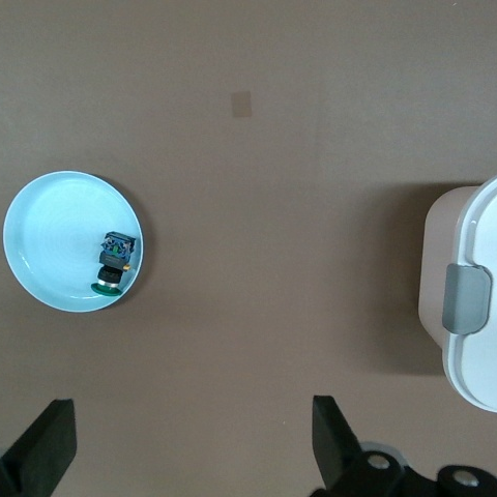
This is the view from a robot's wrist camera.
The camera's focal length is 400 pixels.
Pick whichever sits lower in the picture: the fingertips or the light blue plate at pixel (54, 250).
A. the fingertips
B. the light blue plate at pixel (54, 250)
A.
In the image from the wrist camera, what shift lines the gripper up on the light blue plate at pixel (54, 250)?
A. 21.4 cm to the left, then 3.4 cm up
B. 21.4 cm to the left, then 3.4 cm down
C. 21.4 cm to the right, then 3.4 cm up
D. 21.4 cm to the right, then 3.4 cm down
A.
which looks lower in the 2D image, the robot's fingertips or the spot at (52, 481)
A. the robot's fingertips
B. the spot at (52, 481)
B.
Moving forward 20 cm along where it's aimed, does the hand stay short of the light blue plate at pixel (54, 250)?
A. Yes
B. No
A.
